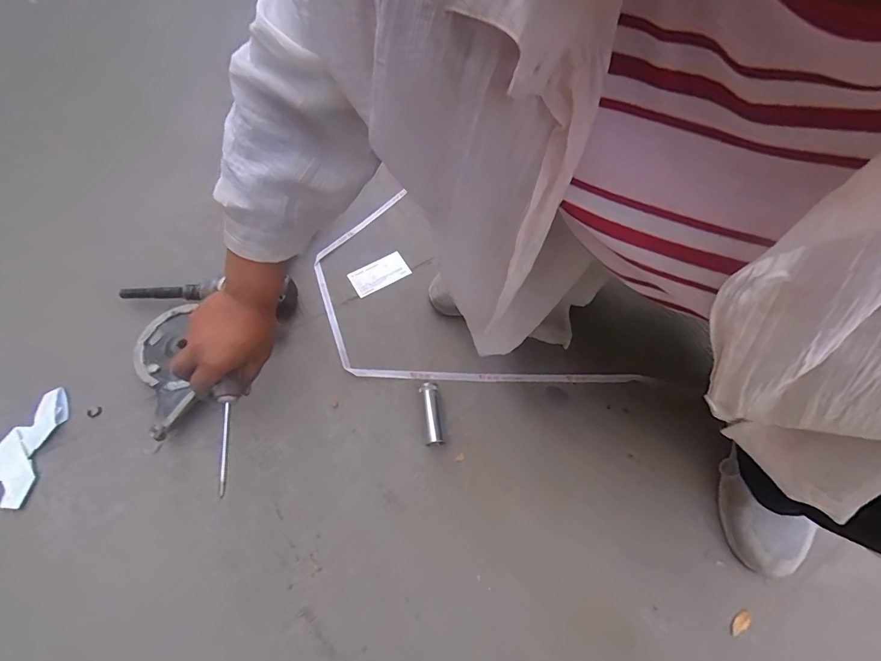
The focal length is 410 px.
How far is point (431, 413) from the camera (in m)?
0.521
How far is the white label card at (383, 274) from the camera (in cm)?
64.9
